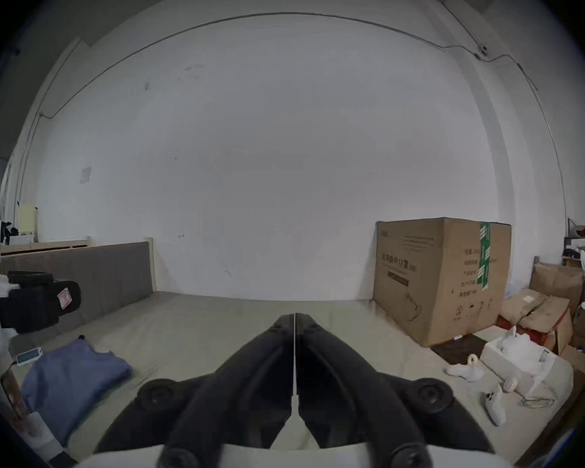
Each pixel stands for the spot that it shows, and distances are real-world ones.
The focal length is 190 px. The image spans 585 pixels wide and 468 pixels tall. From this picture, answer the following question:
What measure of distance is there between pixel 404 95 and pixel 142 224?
220.3 centimetres

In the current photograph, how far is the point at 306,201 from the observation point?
1.132m

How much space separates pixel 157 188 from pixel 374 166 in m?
1.504

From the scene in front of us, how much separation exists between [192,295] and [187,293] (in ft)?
0.199

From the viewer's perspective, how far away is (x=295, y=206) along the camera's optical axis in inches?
44.67

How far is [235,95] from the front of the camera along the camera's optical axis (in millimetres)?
1109

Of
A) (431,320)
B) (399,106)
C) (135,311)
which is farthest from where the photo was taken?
(399,106)

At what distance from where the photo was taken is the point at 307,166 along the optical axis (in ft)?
3.686

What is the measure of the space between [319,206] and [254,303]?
27.29 inches

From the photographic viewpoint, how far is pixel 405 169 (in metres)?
1.097

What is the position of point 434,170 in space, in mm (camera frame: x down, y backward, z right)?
(-454, -1081, 1006)

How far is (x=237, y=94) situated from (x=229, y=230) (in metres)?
0.982

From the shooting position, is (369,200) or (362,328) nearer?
(362,328)

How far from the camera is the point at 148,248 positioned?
1083 mm

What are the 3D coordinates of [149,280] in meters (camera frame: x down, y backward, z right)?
(0.320, -1.069, -0.988)

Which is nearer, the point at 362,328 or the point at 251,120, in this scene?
the point at 362,328

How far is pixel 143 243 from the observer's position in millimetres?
1038

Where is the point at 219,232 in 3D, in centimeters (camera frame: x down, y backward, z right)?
(-1.0, -114.4, -45.2)

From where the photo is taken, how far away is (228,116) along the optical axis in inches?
43.97

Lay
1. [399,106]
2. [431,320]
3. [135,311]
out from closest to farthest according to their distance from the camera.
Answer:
[431,320] < [135,311] < [399,106]

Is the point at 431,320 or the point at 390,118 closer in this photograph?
the point at 431,320

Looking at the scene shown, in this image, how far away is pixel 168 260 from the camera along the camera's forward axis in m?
1.151

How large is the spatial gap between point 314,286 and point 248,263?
1.419 ft
